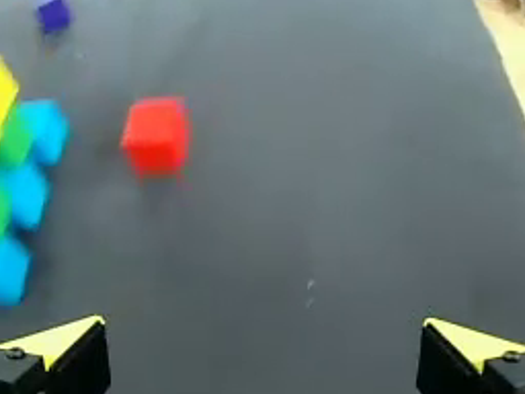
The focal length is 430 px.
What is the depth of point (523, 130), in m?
0.273
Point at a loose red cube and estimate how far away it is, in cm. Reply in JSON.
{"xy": [154, 136], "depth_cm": 24.3}
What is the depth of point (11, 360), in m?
0.068
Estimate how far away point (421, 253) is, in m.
0.229
